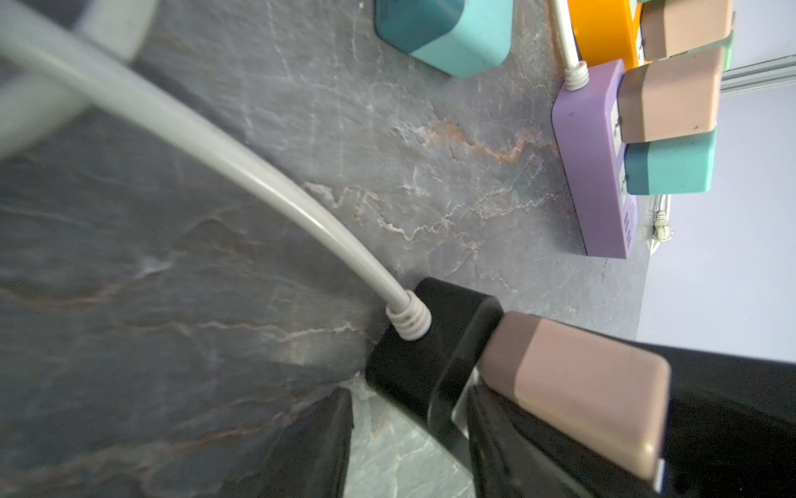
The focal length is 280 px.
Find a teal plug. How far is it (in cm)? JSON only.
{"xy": [454, 33], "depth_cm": 8.7}
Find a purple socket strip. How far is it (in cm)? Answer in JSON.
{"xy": [584, 109], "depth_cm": 17.7}
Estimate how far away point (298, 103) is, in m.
0.08
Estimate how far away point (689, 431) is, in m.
0.08
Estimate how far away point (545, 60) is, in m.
0.18
